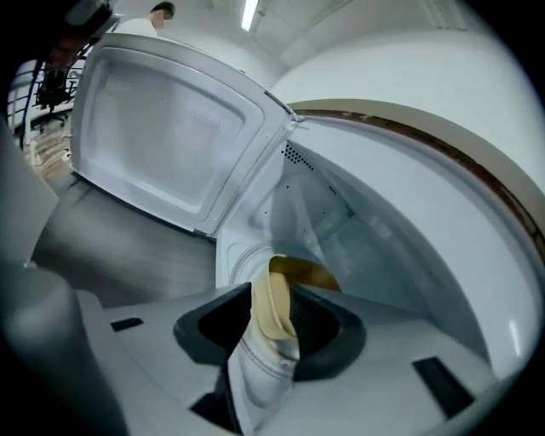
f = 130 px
1. For this image, determine the depth of the spot at (x=278, y=199). Report lengths in metres. Reply in plain English.
The camera is 0.221 metres from the spot at (x=278, y=199).
2. For this image, determine the depth of the spot at (x=186, y=232). Report lengths in metres. Reply in plain English.
The camera is 0.209 metres from the spot at (x=186, y=232).
3. For this image, determine the depth of the spot at (x=306, y=222). Report lengths in metres. Reply in plain English.
The camera is 0.286 metres from the spot at (x=306, y=222).
4. For this image, determine the depth of the spot at (x=238, y=238). Report lengths in metres. Reply in plain English.
The camera is 0.223 metres from the spot at (x=238, y=238).
5. For this image, determine the depth of the spot at (x=262, y=180). Report lengths in metres. Reply in plain English.
The camera is 0.178 metres from the spot at (x=262, y=180).
